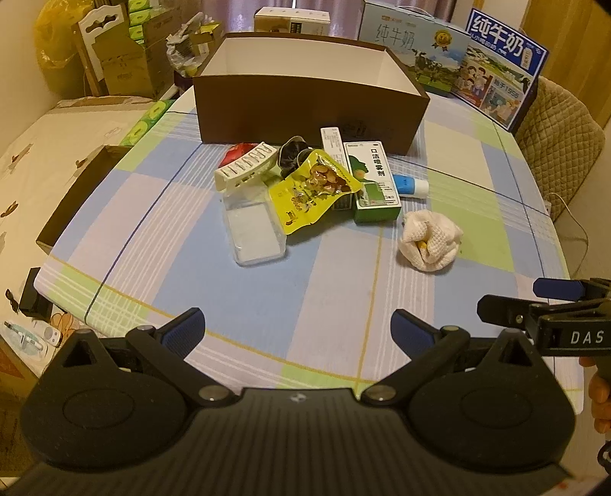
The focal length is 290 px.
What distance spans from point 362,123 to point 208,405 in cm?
41.9

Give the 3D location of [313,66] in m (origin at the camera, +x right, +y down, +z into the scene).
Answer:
(0.033, -0.380, 0.529)

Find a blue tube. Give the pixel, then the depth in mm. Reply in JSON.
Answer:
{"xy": [411, 187], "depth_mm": 371}

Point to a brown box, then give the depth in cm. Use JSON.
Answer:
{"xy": [306, 103], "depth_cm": 36.7}

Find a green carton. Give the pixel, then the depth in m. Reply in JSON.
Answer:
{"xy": [372, 183], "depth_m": 0.342}

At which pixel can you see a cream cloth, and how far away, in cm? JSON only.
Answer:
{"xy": [430, 240], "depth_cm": 29.4}

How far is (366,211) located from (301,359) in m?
0.184

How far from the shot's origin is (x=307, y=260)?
12.41 inches

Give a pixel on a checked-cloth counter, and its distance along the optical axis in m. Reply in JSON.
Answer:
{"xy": [267, 298], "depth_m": 0.285}

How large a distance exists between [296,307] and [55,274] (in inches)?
12.15

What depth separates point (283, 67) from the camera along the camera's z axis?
53.1 cm

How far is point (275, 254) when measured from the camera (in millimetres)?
313

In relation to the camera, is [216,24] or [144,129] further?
[216,24]

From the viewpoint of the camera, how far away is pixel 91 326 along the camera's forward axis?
24.0 centimetres

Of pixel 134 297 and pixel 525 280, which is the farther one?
pixel 525 280

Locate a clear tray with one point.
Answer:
(254, 235)

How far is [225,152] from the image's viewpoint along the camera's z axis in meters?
0.411

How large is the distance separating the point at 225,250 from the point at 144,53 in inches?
43.54

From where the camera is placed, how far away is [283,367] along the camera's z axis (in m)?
0.246

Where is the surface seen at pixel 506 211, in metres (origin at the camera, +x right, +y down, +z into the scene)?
(0.367, -0.056, 0.404)

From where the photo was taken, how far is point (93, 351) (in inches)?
2.58

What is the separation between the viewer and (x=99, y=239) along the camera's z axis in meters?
0.300

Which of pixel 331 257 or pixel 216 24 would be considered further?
pixel 216 24
